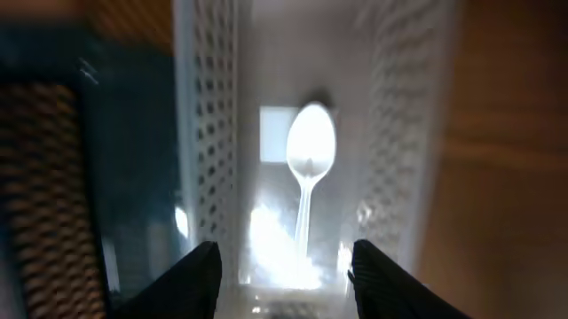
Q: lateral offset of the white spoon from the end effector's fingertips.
2.3 cm right.
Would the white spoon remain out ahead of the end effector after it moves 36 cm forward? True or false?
False.
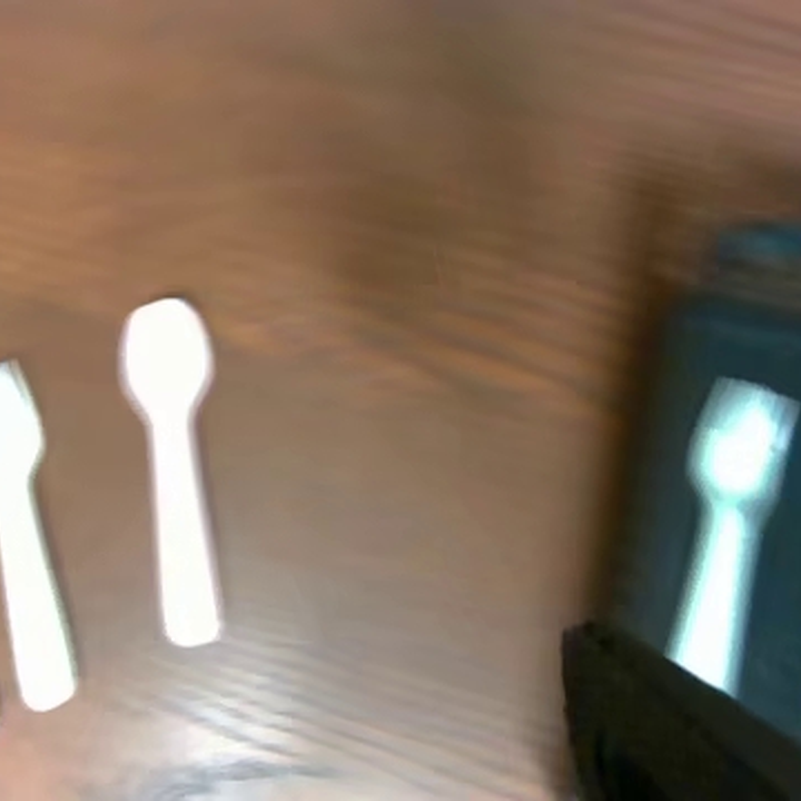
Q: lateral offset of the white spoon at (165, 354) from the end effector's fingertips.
6.4 cm left.
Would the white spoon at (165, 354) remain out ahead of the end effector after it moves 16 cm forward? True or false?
True.
